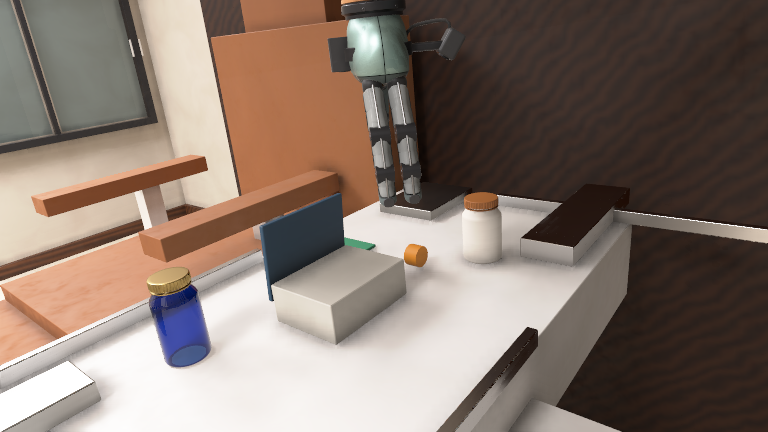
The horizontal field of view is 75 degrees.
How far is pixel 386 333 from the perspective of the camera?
2.231 feet

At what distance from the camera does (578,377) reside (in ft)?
4.445

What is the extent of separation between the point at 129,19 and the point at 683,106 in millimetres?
3812

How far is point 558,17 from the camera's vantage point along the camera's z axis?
3.585ft

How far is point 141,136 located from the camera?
3906mm

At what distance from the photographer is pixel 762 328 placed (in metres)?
1.041

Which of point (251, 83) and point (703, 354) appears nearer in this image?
point (703, 354)

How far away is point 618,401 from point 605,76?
824 millimetres

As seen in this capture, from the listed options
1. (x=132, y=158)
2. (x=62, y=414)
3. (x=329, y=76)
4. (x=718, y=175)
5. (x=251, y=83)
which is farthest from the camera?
(x=132, y=158)

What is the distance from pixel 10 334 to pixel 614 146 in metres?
1.329

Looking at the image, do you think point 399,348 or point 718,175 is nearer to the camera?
point 399,348

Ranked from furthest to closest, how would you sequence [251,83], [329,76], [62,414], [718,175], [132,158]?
1. [132,158]
2. [251,83]
3. [329,76]
4. [718,175]
5. [62,414]

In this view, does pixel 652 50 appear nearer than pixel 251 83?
Yes

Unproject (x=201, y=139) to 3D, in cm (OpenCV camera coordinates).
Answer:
(-138.4, -58.0, 380.8)

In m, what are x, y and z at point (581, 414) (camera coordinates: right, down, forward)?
(0.546, 0.548, 1.387)

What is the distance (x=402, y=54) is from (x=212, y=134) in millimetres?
3520

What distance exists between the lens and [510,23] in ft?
3.812

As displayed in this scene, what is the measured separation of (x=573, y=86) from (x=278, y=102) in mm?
769

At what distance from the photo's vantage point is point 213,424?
1.789 feet

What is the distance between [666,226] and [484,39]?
60.2 centimetres

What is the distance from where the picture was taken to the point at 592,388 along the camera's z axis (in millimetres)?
1339

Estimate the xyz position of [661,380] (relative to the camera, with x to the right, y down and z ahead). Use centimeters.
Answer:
(67.0, 39.7, 121.2)

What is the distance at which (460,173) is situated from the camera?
138.0cm
